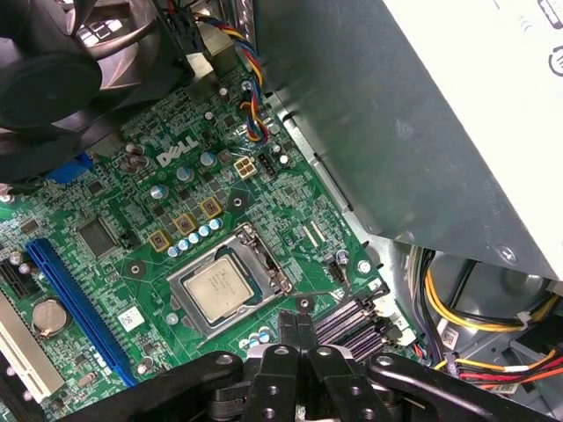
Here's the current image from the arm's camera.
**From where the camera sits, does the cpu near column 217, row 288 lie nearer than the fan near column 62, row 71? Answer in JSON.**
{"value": false}

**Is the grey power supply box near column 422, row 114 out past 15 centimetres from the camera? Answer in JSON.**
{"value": false}

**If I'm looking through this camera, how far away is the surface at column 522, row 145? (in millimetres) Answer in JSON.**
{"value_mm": 75}

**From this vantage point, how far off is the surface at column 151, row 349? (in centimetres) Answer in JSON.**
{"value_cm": 21.4}

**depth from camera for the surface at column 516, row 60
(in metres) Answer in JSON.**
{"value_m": 0.074}

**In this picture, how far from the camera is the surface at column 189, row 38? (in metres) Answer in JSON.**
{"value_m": 0.122}

